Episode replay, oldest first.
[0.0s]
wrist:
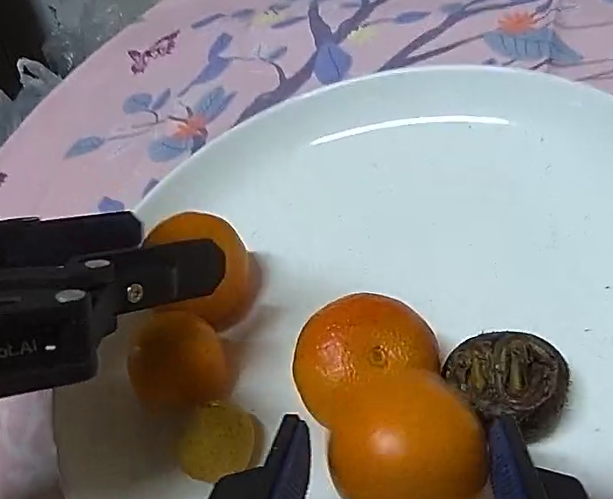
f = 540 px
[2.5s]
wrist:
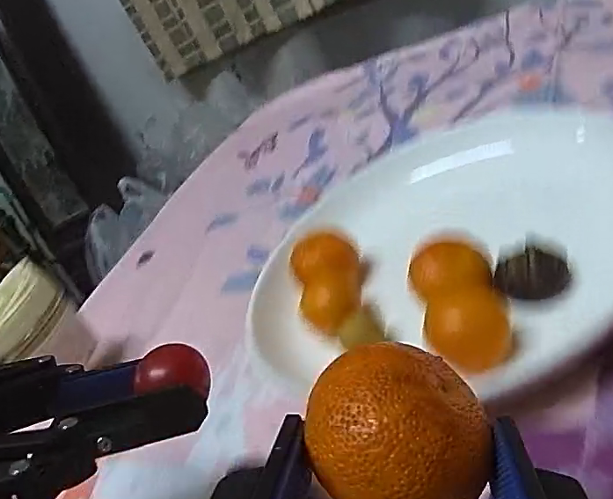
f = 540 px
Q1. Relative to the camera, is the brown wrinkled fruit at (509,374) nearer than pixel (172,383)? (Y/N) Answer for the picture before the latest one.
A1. Y

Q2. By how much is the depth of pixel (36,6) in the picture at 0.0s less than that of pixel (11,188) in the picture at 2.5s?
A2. 19.2 in

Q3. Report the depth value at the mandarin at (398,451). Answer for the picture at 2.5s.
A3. 3.8 in

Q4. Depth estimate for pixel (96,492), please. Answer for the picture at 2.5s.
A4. 12.9 in

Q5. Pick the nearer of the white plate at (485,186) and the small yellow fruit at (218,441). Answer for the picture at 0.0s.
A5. the small yellow fruit

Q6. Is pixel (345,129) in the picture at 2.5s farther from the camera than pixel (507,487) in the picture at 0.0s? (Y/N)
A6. Y

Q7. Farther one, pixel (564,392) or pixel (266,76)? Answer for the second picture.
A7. pixel (266,76)

